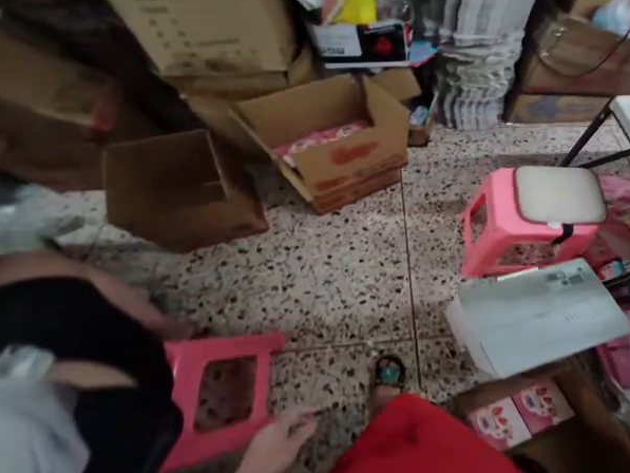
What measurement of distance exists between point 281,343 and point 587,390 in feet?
3.05

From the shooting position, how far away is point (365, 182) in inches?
49.17

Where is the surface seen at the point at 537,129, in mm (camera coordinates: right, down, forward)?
(967, -656, 1255)

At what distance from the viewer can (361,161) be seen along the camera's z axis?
111.3 centimetres

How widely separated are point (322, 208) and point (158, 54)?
27.50 inches

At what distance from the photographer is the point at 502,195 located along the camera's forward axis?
30.84 inches

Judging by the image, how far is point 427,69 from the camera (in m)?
1.37

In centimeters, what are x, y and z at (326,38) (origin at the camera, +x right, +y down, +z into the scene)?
(3.3, -80.0, 106.0)

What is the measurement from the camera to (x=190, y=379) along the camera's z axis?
848 mm

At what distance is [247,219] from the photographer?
4.657 feet

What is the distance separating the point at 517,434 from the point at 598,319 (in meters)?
0.57

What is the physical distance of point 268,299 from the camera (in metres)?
1.30

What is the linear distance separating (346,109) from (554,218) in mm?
883

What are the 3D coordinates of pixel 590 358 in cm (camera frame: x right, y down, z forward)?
(86.2, 54.3, 85.4)

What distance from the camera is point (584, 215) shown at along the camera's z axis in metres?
0.66

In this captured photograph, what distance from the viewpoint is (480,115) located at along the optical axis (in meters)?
1.30
